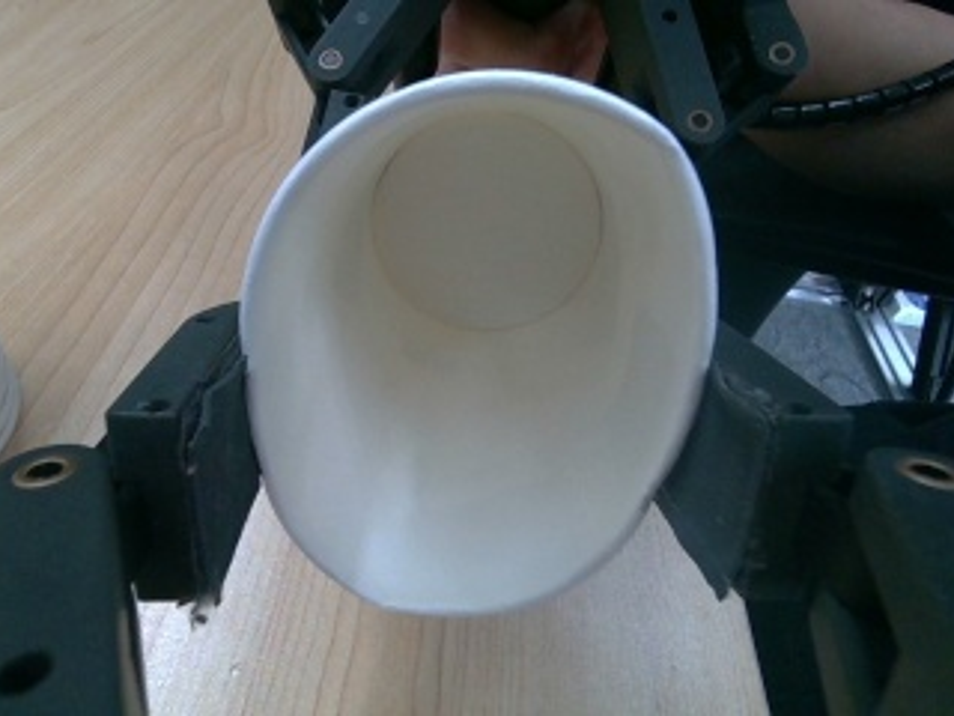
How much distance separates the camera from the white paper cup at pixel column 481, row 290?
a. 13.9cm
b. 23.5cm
a. 13.9cm

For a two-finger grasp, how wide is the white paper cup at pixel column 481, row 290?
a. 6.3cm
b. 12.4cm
a. 6.3cm

